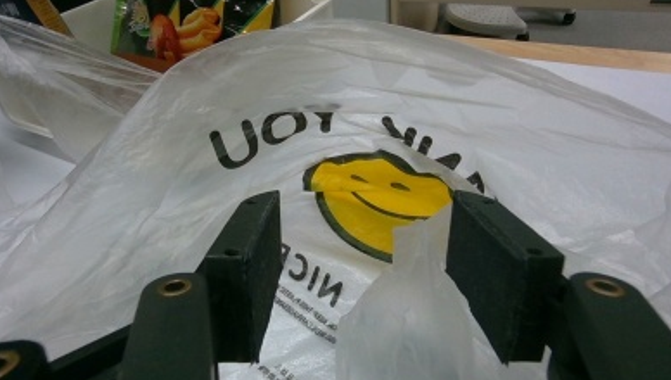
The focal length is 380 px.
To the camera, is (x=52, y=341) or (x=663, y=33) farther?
(x=663, y=33)

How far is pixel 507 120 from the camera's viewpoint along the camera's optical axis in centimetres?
16.1

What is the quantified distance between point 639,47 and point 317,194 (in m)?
1.921

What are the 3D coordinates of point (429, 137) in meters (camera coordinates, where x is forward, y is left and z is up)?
(0.201, -0.050, 0.028)

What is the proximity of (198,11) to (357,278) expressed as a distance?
10.35 inches

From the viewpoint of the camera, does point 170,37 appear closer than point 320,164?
No

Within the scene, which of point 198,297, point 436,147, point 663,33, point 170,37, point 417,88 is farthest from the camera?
point 663,33

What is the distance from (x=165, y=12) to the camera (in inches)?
13.09

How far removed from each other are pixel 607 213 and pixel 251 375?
0.558 feet

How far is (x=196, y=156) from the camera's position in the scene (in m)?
0.196

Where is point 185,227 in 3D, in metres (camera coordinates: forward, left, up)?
(0.208, 0.083, -0.021)

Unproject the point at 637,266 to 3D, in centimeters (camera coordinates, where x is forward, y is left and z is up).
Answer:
(12.0, -9.8, -2.5)

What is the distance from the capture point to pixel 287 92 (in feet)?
0.638

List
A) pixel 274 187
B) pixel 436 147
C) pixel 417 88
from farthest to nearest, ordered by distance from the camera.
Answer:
1. pixel 274 187
2. pixel 436 147
3. pixel 417 88

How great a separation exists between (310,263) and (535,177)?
130mm

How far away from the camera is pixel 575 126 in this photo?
0.467ft

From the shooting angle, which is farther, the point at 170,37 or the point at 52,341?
the point at 170,37

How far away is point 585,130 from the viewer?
141 mm

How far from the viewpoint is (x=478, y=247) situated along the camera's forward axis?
0.085 meters

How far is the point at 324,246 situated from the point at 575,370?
17.9 centimetres

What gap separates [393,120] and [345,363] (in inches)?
4.98

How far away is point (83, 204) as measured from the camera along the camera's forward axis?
0.175 metres

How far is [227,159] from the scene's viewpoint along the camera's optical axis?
208 millimetres
